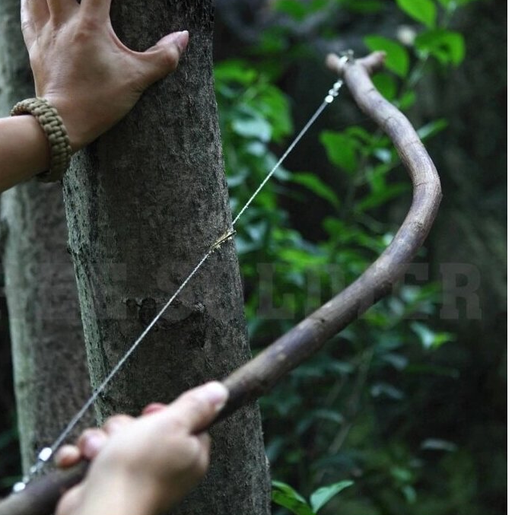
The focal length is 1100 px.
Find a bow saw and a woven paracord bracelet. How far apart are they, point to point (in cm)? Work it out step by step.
Bow saw: pixel (319, 319), depth ≈ 93.5 cm
Woven paracord bracelet: pixel (52, 134), depth ≈ 99.7 cm
Difference in the image plane ≈ 28.7 cm
Depth difference = 99.7 - 93.5 = 6.2 cm
Distance = √(difference in the image plane² + depth difference²) = √(28.7² + 6.2²) = 29.4 cm
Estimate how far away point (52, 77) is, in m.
1.03
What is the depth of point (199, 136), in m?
1.05
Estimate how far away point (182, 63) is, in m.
1.04
